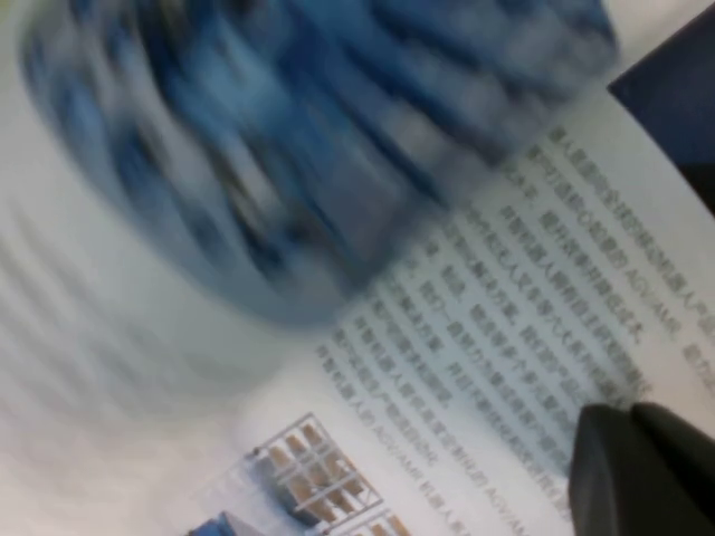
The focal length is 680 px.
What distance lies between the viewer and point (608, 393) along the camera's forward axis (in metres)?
0.12

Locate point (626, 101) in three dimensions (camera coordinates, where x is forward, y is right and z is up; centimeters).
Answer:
(12.8, 5.1, 3.4)

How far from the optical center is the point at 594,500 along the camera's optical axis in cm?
10.5

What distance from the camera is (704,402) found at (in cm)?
12.0

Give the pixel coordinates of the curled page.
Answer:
(280,146)

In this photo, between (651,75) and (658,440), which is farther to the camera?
(651,75)

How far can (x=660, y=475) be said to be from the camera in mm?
93

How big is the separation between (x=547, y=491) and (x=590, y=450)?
0.02m

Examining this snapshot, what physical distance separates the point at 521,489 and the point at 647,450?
1.41 inches

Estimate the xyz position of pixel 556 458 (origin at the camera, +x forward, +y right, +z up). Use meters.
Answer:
(0.127, 0.038, -0.033)

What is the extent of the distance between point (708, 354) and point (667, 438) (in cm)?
2.5

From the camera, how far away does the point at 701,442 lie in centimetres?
10.2

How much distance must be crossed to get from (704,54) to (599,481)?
0.08 m

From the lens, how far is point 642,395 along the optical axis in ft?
0.40

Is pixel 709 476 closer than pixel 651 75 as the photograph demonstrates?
Yes

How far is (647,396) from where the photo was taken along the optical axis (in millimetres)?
123

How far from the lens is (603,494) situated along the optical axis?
3.88 inches
